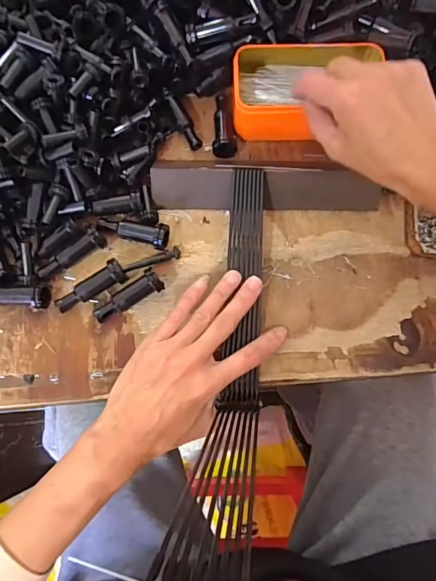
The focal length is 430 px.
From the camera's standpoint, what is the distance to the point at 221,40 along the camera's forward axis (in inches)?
16.20

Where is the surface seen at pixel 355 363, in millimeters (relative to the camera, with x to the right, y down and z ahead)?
(123, 65, 387)

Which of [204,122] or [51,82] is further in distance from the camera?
[204,122]

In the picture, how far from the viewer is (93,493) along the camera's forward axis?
1.099 feet

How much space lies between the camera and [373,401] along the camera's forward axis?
447 mm

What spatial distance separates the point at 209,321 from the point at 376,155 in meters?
0.187

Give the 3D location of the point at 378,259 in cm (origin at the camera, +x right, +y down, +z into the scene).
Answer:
(15.2, -2.9, 41.3)

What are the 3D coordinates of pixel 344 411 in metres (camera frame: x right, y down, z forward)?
(0.135, 0.129, 0.463)

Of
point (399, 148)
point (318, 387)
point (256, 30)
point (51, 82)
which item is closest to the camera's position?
point (399, 148)

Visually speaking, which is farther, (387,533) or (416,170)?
(387,533)

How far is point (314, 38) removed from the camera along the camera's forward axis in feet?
1.393

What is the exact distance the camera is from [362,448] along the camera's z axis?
17.66 inches

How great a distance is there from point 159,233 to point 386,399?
28.3cm

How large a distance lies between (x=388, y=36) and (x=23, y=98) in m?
0.344

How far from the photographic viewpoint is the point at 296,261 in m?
0.413

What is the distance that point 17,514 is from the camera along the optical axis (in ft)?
1.081

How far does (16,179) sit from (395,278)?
35.6cm

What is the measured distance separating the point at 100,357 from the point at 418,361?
28.3 cm

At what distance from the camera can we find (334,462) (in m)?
0.465

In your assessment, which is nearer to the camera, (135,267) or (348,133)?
(348,133)

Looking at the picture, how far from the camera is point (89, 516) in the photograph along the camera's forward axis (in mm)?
334

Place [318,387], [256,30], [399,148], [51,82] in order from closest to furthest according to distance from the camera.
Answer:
[399,148] < [51,82] < [256,30] < [318,387]

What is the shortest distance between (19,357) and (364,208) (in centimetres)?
35.0
